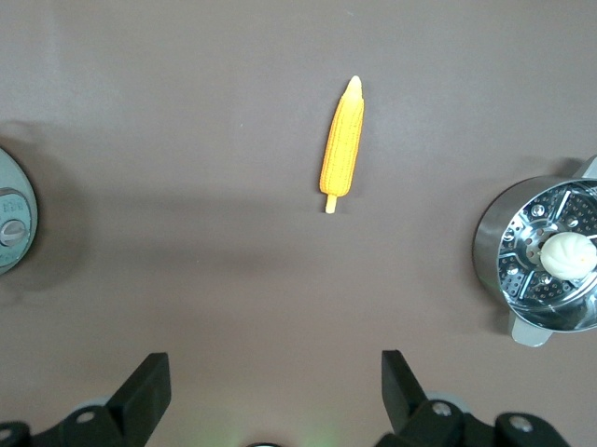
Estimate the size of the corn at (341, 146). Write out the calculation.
Real size ~ 21.0 cm
Endpoints: (328, 213), (357, 76)
Apparent size = sqrt((357 - 328)**2 + (213 - 76)**2) = 140 px
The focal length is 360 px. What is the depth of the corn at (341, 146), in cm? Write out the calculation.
Depth = focal length * real size / apparent size = 360 * 21.0 / 140 = 54.0 cm
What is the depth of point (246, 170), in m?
0.583
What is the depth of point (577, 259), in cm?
54.3
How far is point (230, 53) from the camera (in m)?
0.546
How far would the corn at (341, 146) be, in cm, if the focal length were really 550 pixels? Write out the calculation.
Depth = focal length * real size / apparent size = 550 * 21.0 / 140 = 82.5 cm
